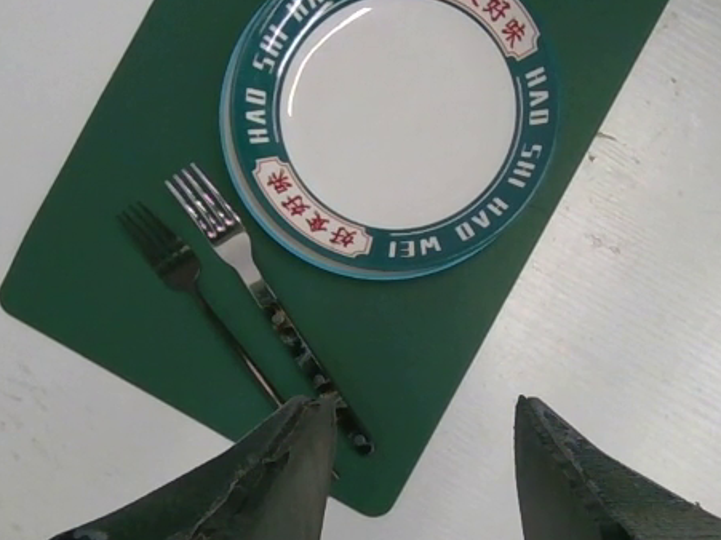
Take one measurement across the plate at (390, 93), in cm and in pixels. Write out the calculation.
Physical size ≈ 20.6 cm
Opposite edges: (221, 111), (557, 111)
Size in the image = 557 − 221 = 336 px
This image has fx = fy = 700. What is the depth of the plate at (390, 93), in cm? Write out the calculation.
Depth = focal length × physical size ÷ size in the image = 700 × 20.6 ÷ 336 = 42.9 cm
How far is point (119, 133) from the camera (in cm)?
44.3
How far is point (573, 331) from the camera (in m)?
0.440
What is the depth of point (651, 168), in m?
0.437
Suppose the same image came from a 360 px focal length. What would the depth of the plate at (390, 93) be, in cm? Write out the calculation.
Depth = focal length × physical size ÷ size in the image = 360 × 20.6 ÷ 336 = 22.1 cm
